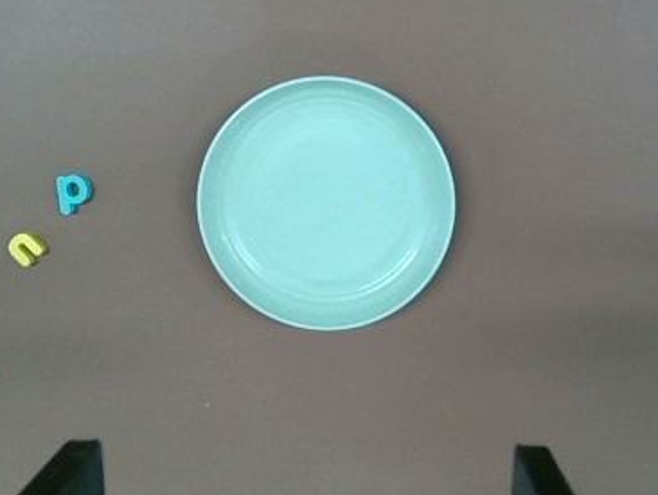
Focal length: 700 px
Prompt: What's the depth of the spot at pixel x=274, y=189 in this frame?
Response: approximately 21.8 in

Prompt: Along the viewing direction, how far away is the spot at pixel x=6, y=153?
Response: approximately 22.4 in

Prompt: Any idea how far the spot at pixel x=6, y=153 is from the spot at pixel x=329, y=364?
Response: approximately 12.4 in

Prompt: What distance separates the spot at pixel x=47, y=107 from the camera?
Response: approximately 22.0 in

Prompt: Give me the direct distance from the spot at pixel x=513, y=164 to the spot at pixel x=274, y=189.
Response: approximately 7.5 in

